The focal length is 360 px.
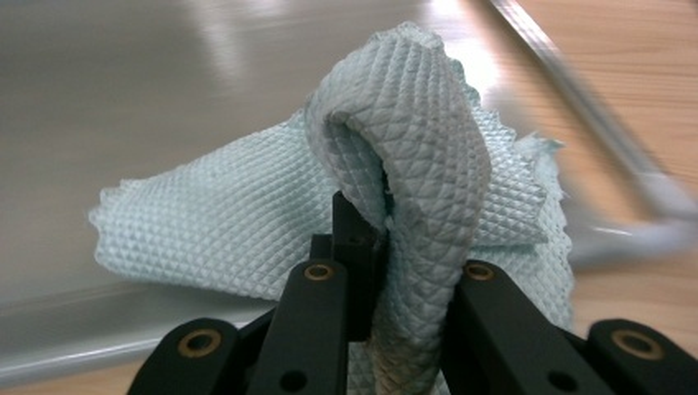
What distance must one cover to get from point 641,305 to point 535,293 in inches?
2.12

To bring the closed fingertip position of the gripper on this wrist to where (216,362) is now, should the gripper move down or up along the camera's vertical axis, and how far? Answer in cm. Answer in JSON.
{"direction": "down", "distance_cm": 1.7}

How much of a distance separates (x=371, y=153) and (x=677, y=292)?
0.119 metres

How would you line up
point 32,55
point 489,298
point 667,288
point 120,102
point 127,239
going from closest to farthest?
point 489,298, point 127,239, point 667,288, point 120,102, point 32,55

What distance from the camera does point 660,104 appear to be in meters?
0.170

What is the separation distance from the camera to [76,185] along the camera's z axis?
5.57 inches

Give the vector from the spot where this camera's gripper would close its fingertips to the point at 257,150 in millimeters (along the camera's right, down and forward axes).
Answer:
(-38, -22, 3)

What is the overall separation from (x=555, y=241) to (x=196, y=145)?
0.455ft

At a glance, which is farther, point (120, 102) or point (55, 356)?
point (120, 102)

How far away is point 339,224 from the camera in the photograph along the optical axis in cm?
7.8

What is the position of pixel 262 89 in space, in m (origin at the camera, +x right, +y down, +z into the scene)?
(-0.042, -0.053, 0.175)

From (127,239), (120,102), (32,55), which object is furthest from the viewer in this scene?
(32,55)

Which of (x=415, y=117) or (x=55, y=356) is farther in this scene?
(x=55, y=356)

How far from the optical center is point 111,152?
152mm

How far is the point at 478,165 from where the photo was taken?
71mm

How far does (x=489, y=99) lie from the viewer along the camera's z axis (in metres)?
0.171

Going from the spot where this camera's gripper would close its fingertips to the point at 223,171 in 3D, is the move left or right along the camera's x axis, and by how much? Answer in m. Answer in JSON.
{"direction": "left", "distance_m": 0.047}

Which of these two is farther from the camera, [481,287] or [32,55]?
[32,55]

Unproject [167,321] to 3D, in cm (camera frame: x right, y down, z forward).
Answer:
(-5.6, 3.8, 10.9)

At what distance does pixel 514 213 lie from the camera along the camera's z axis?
97 millimetres

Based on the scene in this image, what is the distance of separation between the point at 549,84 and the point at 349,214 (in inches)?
6.01

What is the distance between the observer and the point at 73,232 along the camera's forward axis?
0.425 ft

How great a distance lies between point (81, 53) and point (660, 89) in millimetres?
300

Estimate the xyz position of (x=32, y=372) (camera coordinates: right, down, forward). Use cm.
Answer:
(-9.2, 5.1, 10.3)

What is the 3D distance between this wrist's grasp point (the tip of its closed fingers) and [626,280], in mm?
88

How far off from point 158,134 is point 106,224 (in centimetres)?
7.2

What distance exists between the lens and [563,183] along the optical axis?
0.143 meters
